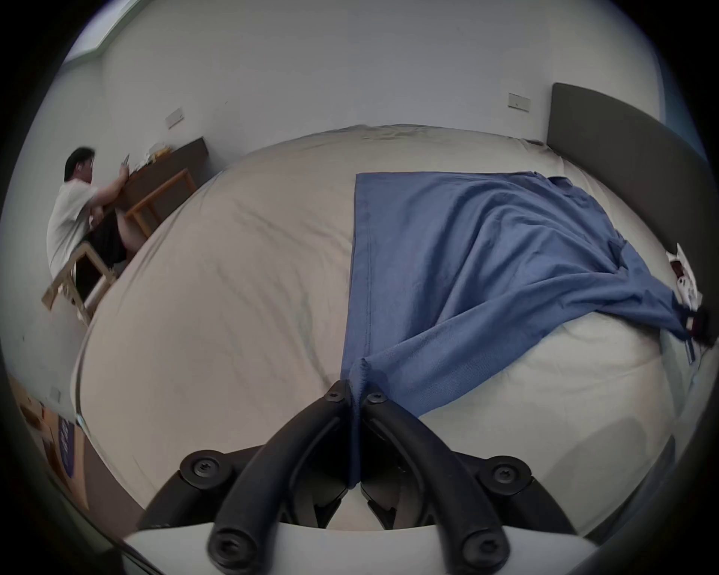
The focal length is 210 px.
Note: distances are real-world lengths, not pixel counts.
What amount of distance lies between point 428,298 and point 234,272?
255 millimetres

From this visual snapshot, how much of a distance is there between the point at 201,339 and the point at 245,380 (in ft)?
0.29

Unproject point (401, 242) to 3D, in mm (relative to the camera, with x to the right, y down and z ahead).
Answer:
(51, -56, 255)

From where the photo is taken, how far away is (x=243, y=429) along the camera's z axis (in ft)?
0.46

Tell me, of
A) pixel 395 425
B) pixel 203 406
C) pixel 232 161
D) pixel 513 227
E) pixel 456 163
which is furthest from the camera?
pixel 232 161

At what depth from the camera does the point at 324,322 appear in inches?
7.94

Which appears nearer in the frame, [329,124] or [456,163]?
[456,163]

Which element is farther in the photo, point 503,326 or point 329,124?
point 329,124

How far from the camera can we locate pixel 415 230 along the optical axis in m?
0.26

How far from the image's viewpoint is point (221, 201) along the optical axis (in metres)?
0.48

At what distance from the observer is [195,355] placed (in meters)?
0.19

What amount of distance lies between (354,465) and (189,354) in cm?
22.8

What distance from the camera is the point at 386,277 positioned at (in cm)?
22.2

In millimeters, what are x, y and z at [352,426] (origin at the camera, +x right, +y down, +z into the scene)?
(-3, 62, 83)

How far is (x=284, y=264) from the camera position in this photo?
26.4cm

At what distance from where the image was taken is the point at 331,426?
2.72 inches

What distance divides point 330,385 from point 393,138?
2.909ft

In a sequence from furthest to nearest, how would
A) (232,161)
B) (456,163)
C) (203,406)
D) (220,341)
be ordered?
(232,161)
(456,163)
(220,341)
(203,406)

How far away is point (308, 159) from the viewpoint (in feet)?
2.02

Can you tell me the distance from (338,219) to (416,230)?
4.88 inches

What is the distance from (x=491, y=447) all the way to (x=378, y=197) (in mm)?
372

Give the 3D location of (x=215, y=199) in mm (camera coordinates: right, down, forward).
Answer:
(-444, -274, 519)

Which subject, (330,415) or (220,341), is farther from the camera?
(220,341)
